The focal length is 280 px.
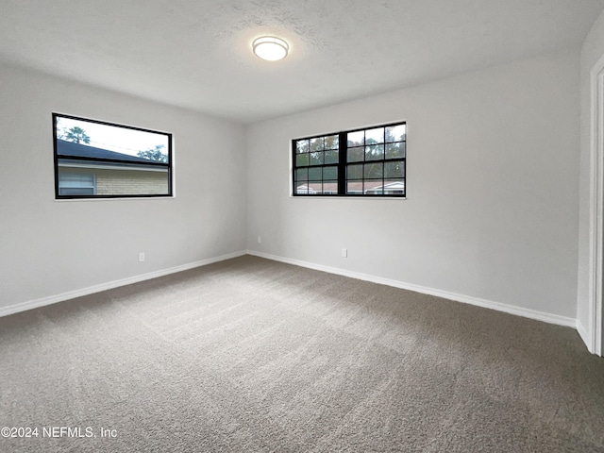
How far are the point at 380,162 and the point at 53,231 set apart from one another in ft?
13.7

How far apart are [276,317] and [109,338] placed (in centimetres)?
151

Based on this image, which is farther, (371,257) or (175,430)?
(371,257)

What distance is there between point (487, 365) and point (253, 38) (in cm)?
324

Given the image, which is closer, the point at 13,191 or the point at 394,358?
the point at 394,358

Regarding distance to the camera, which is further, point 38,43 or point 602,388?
point 38,43

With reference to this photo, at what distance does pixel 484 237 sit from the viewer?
10.2 ft

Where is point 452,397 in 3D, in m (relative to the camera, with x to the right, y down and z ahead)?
(0.95, 1.08, 1.78)

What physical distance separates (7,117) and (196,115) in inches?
92.2

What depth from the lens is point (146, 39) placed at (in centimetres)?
247

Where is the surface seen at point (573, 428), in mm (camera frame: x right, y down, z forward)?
(1480, 1104, 1542)

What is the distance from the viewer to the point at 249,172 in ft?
18.6

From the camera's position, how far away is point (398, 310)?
122 inches

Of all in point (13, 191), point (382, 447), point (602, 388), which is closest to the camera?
point (382, 447)

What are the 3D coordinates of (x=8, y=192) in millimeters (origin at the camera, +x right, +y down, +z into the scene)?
(-3085, -353, 2977)

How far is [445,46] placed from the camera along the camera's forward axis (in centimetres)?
260

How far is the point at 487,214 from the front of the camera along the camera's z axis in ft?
10.1

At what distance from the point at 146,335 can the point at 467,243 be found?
137 inches

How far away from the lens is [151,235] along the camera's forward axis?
4.26 metres

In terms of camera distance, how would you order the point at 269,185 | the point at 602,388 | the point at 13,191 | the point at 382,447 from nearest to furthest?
the point at 382,447 < the point at 602,388 < the point at 13,191 < the point at 269,185

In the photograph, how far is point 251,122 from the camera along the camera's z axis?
17.7 feet

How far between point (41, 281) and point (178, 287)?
1.45 metres

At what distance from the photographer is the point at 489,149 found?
304 centimetres
